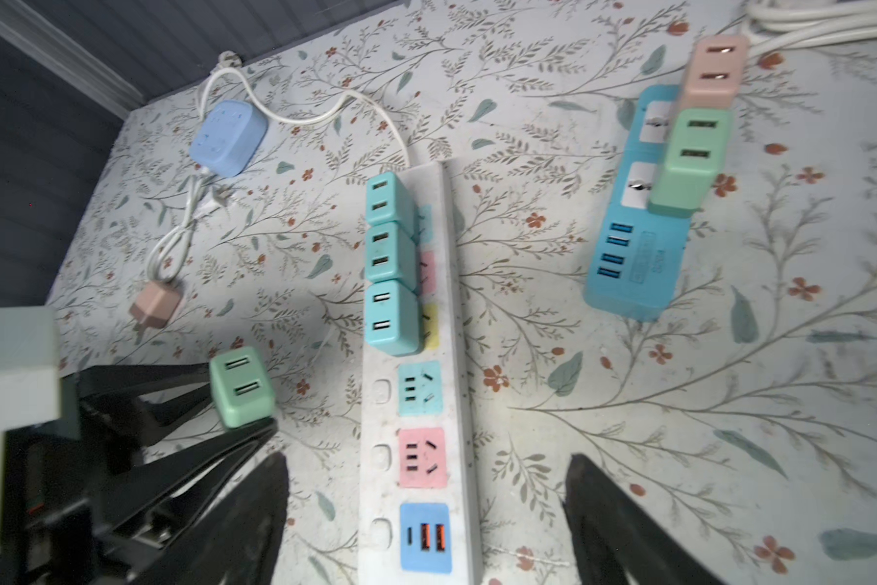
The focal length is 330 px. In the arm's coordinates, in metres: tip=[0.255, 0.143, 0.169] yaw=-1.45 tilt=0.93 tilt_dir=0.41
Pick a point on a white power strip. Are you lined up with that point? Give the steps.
White power strip: pixel (449, 541)
Spot straight below the gripper: (506, 449)
Gap right in the image ≈ -0.035 m
Gap up in the image ≈ -0.046 m
Image right, in the arm's axes = (cos(yaw), sin(yaw)) = (cos(-1.45), sin(-1.45)) = (0.121, -0.993)
Image up, in the arm's axes = (-sin(yaw), cos(yaw)) = (0.993, 0.121)
Move = gap right × image right + gap up × image up = -0.035 × (0.121, -0.993) + (-0.046) × (0.993, 0.121) = (-0.050, 0.029) m
New position = tip + move = (0.255, 0.143) + (-0.050, 0.029) = (0.205, 0.172) m
Length of the move = √((-0.050)² + 0.029²) = 0.058 m
Lined up (within 0.02 m)? 0.058 ≥ 0.02, so no
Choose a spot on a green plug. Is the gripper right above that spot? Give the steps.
Green plug: pixel (694, 159)
Spot straight below the gripper: (506, 449)
Gap right in the image ≈ 0.125 m
Gap up in the image ≈ 0.134 m
Image right, in the arm's axes = (cos(yaw), sin(yaw)) = (cos(-1.45), sin(-1.45)) = (0.121, -0.993)
Image up, in the arm's axes = (-sin(yaw), cos(yaw)) = (0.993, 0.121)
Move = gap right × image right + gap up × image up = 0.125 × (0.121, -0.993) + 0.134 × (0.993, 0.121) = (0.148, -0.108) m
New position = tip + move = (0.255, 0.143) + (0.148, -0.108) = (0.403, 0.035) m
Length of the move = √(0.148² + (-0.108)²) = 0.183 m
Lined up (within 0.02 m)? 0.183 ≥ 0.02, so no
